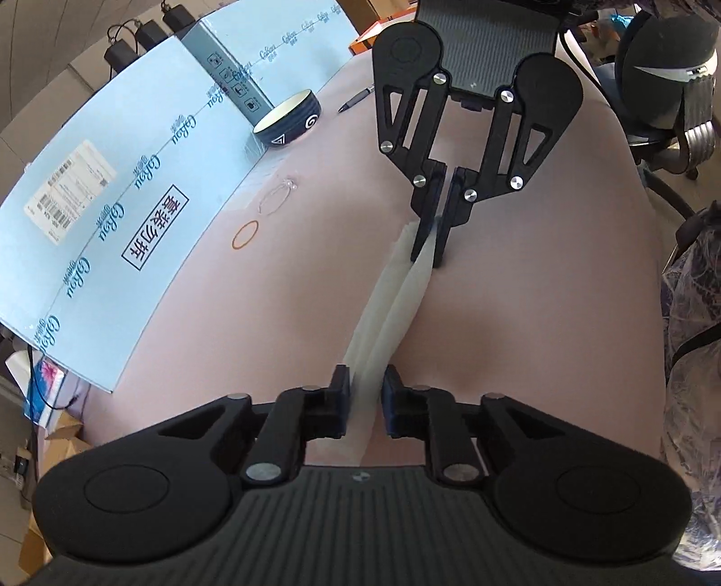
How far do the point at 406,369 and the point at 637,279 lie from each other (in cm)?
13.6

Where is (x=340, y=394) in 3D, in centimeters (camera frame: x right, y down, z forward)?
(-0.7, 3.5, 11.3)

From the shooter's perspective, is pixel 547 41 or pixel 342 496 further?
pixel 547 41

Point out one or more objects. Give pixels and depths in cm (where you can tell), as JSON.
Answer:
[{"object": "pale blue printed box", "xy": [90, 225], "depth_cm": 32.9}, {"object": "pink tabletop", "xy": [517, 315], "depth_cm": 16.1}, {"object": "dark bowl", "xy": [288, 117], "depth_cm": 43.2}, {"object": "rubber band", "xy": [244, 235]}, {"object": "white shopping bag", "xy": [392, 307], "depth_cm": 19.3}, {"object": "pen", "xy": [355, 100], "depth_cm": 45.2}]

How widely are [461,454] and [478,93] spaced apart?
0.171m

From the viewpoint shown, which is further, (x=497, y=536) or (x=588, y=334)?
(x=588, y=334)

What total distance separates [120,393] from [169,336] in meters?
0.124

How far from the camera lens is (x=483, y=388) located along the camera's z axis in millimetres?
150

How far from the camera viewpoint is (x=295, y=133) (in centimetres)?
45.4

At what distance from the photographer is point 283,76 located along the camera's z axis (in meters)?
0.548

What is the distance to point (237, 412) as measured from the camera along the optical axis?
0.087m

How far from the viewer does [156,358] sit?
33.5 cm

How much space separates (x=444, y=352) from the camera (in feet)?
0.562

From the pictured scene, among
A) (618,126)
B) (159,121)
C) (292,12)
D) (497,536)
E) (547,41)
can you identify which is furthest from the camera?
(292,12)

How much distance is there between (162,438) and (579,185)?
0.248 metres

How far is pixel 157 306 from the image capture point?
417 mm

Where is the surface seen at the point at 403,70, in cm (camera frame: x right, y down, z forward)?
(2.4, -12.6, 15.9)

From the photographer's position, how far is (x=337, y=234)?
277mm
